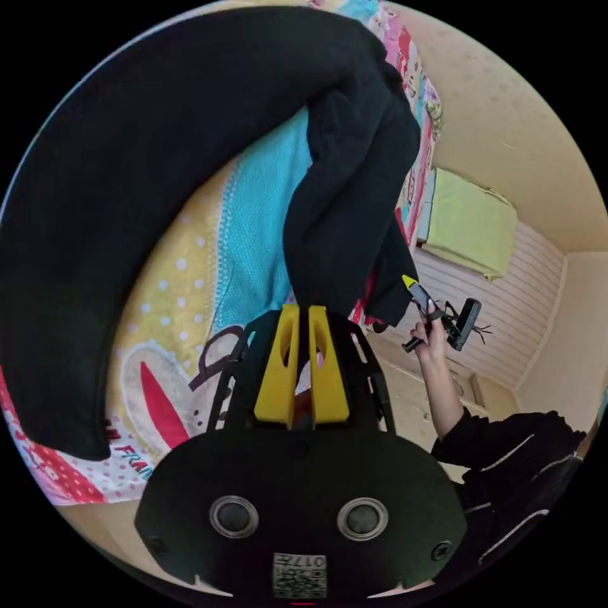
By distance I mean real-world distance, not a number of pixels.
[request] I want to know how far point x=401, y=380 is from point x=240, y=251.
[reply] Roughly 1966 mm.
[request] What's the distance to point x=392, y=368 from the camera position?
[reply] Roughly 1804 mm.
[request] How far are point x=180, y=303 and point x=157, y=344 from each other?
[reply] Roughly 43 mm.
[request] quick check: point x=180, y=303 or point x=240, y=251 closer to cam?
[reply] Point x=180, y=303.
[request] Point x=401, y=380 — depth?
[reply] Roughly 1613 mm.
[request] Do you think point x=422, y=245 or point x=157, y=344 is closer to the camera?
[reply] Point x=157, y=344.
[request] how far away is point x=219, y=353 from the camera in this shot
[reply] Roughly 181 mm.
